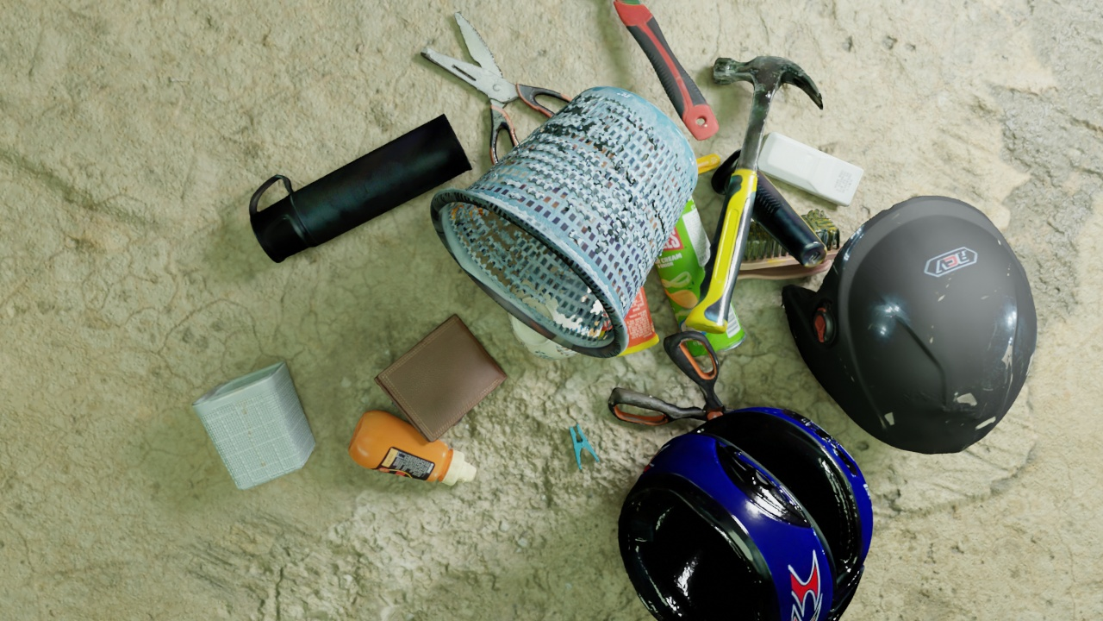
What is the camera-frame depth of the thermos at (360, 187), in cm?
87.4
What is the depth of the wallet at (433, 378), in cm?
91.1
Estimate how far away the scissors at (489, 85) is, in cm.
90.4
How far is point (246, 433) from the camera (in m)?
0.842
